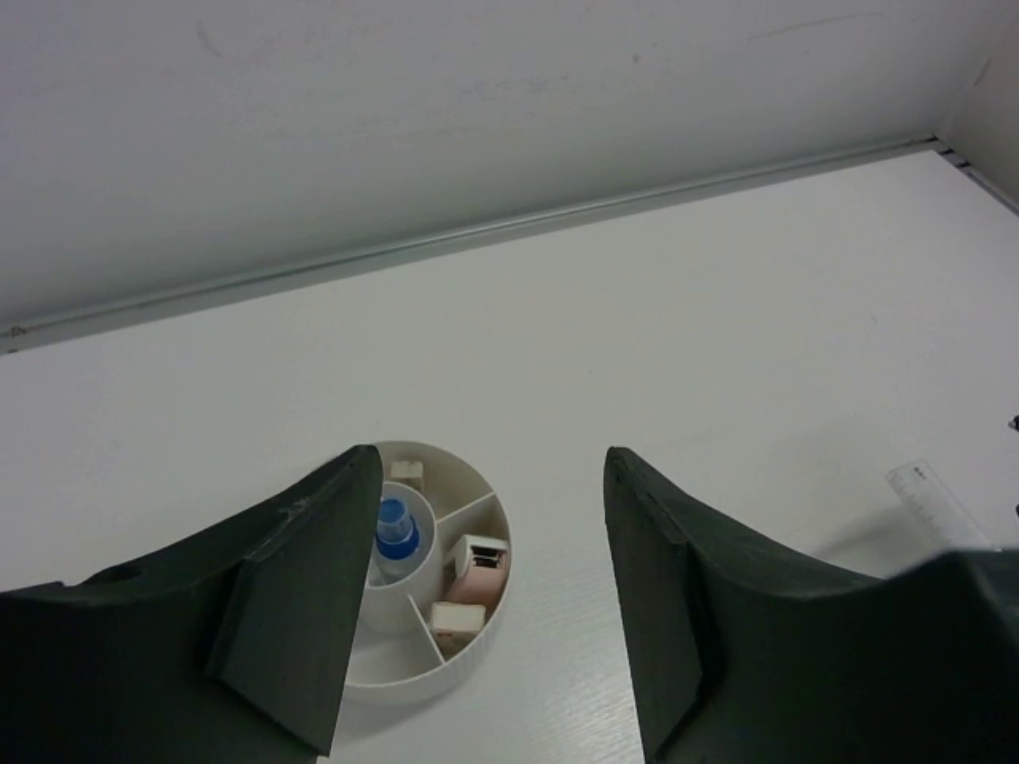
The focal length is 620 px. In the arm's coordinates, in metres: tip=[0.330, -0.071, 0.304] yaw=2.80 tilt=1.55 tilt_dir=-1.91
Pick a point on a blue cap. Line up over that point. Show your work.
Blue cap: pixel (398, 537)
Spot straight below the gripper: (492, 715)
Error right in the picture ≈ -0.049 m
Error up in the picture ≈ 0.057 m
Picture right, in the arm's axes = (cos(yaw), sin(yaw)) = (cos(2.80), sin(2.80)) = (-0.942, 0.335)
Picture up, in the arm's axes = (-sin(yaw), cos(yaw)) = (-0.335, -0.942)
Move = error right × picture right + error up × picture up = -0.049 × (-0.942, 0.335) + 0.057 × (-0.335, -0.942) = (0.027, -0.070) m
Target = tip + move = (0.330, -0.071) + (0.027, -0.070) = (0.357, -0.141) m
Distance to move = √(0.027² + (-0.070)²) = 0.075 m
Lined up to begin with (within 0.02 m)? 0.075 ≥ 0.02, so no
